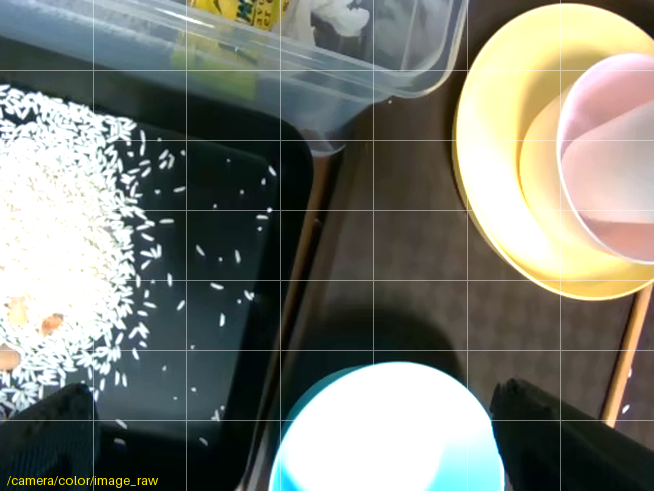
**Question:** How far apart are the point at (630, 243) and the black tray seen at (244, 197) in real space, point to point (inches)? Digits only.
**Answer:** 8.8

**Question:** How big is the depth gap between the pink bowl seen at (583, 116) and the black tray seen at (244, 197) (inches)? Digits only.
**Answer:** 1.7

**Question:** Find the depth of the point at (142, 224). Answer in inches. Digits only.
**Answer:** 9.5

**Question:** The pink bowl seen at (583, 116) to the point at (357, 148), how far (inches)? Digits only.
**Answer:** 5.7

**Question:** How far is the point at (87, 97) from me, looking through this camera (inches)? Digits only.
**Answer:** 9.1

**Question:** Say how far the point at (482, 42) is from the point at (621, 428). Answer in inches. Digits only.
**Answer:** 10.4

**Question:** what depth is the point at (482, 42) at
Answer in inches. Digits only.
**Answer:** 11.9

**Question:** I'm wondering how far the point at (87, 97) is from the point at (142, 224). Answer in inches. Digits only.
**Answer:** 2.8

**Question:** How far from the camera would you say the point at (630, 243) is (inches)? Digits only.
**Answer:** 11.1

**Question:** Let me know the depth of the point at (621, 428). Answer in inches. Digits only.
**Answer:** 12.6

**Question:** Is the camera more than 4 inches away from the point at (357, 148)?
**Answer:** Yes.

